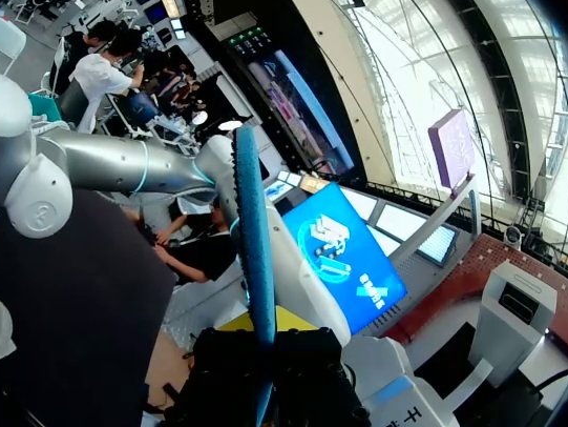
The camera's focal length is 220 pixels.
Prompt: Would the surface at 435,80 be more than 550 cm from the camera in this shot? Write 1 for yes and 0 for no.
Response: 0

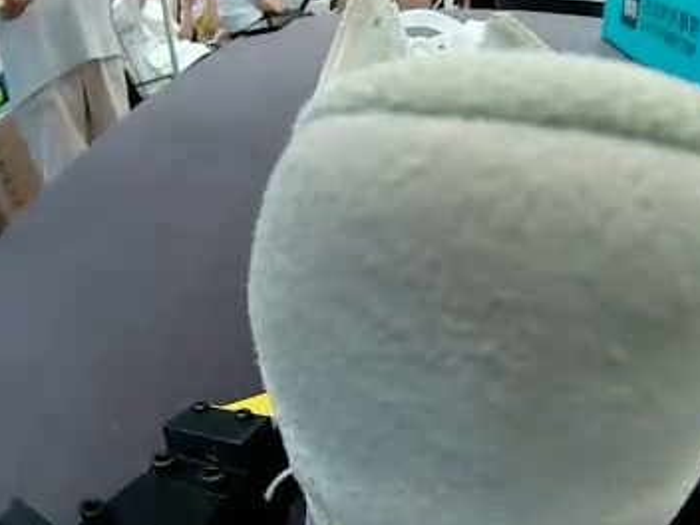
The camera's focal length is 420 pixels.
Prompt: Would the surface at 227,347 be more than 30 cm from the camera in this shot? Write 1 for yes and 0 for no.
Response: 0

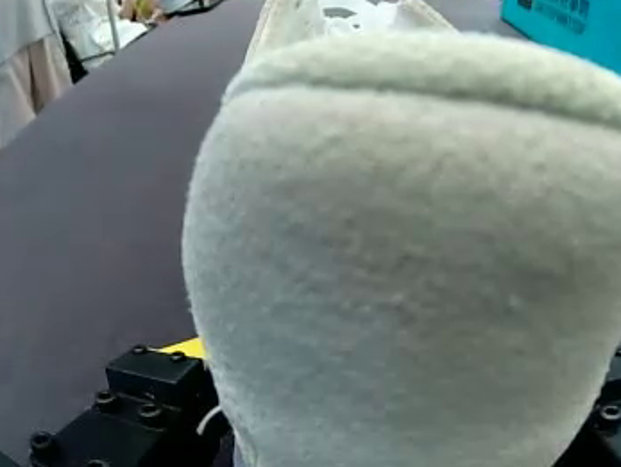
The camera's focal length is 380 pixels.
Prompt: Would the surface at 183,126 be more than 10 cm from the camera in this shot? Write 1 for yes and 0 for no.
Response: 1

